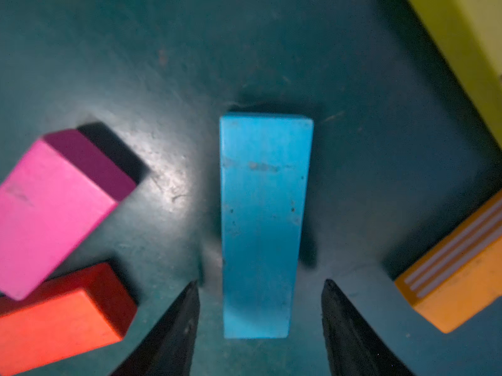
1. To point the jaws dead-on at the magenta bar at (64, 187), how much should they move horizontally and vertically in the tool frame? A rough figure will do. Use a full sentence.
The end effector points straight at the magenta bar at (64, 187) after shifting 62 mm left and 56 mm up.
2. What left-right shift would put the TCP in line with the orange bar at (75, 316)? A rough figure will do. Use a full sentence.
To line the gripper up with the orange bar at (75, 316), it needs to move 73 mm left.
